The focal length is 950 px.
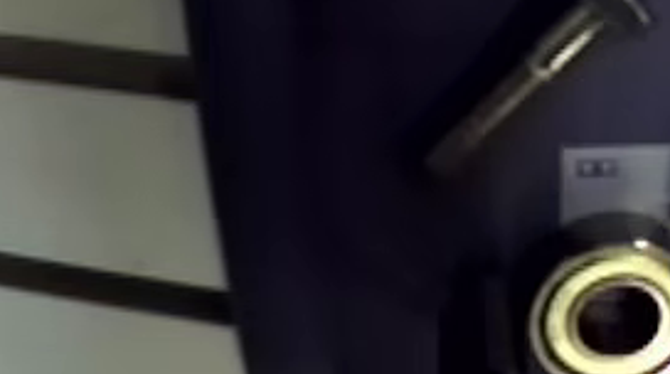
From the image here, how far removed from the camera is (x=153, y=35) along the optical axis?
17.3cm

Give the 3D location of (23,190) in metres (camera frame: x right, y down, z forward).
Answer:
(-0.066, 0.000, 0.191)

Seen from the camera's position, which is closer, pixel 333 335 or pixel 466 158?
pixel 466 158

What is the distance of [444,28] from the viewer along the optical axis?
15.9 cm

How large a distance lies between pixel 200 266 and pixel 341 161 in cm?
4.3

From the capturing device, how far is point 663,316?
0.168 meters

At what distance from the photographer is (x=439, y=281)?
0.180 meters

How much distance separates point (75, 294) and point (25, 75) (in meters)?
0.051

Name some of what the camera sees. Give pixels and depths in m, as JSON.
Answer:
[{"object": "bearing", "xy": [614, 318], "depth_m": 0.174}, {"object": "white label", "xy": [644, 185], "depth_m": 0.166}, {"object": "dark tray", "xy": [370, 43], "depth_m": 0.161}]

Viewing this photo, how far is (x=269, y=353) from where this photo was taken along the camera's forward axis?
16.5 cm

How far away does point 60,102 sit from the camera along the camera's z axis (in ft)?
0.597

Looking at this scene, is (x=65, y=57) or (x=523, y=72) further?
(x=65, y=57)

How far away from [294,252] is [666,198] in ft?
0.225

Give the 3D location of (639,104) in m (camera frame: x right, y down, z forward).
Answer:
(0.053, -0.015, 0.160)

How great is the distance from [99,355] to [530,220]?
0.335ft

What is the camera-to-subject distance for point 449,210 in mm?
173

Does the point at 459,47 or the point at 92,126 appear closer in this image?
the point at 459,47

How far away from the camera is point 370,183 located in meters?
0.172
